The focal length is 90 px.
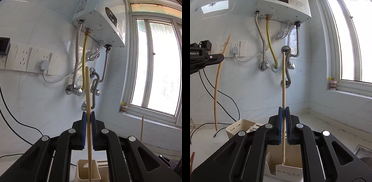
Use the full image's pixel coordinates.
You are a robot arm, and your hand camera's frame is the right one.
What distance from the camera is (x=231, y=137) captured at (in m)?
0.165

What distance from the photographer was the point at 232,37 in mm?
344

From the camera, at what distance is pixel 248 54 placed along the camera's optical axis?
40.7 cm

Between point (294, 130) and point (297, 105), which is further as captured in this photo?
point (297, 105)

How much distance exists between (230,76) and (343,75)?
0.692 meters

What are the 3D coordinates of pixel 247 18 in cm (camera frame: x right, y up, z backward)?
(-20.4, 43.3, -34.9)

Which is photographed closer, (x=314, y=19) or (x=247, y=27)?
(x=247, y=27)

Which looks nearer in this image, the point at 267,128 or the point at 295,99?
the point at 267,128

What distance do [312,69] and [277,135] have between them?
0.608m

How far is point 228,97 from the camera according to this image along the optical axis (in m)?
0.404

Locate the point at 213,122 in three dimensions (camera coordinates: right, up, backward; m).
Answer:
(-0.406, -0.191, -0.372)

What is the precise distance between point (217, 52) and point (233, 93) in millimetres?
241

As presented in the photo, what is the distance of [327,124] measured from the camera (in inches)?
18.18

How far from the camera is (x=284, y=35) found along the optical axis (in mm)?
433

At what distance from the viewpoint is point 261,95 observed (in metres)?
0.486

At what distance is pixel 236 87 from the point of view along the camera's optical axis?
414 millimetres

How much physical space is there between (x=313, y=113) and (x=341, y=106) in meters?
0.243
